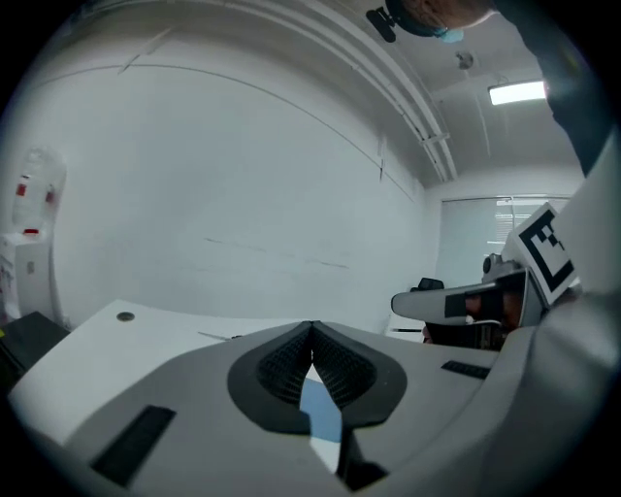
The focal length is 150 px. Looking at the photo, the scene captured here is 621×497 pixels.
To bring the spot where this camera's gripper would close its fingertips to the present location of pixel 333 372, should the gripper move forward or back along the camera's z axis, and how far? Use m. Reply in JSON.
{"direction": "back", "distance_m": 0.035}

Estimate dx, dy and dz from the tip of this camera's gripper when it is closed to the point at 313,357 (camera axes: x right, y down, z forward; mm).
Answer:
(-5, 30, -13)

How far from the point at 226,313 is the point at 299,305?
0.448 metres

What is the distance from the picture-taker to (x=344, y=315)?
1.144 metres

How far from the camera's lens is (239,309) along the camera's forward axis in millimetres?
740

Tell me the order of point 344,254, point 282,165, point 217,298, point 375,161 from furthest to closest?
point 375,161
point 344,254
point 282,165
point 217,298

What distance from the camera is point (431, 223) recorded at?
1.855m

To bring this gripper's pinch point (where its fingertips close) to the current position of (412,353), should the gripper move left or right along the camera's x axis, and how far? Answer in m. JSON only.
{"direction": "right", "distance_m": 0.041}

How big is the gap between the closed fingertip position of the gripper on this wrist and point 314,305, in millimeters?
946

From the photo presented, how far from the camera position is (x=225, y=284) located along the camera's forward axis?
0.706 meters

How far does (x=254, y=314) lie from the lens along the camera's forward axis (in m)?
0.783

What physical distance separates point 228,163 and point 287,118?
539 millimetres

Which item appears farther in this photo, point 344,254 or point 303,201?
point 344,254

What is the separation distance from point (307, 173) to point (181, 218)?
785 mm

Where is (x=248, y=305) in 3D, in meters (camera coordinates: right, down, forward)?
(-0.343, 0.318, 0.767)

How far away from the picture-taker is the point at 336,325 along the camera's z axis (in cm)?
9.9

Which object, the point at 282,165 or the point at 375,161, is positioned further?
the point at 375,161

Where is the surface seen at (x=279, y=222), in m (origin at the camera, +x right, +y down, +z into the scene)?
(-0.173, -0.157, 0.845)

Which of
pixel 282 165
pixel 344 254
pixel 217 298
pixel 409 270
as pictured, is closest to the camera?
pixel 217 298

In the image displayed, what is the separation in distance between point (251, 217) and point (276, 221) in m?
0.141

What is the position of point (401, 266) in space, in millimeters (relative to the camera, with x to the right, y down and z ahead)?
(1110, 207, 1597)

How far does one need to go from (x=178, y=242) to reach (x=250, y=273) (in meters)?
0.413

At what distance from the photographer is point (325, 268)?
102.6cm

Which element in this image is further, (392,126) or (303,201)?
(392,126)

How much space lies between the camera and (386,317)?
150.2 cm

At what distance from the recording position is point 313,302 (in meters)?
0.986

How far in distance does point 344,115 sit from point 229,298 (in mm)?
1733
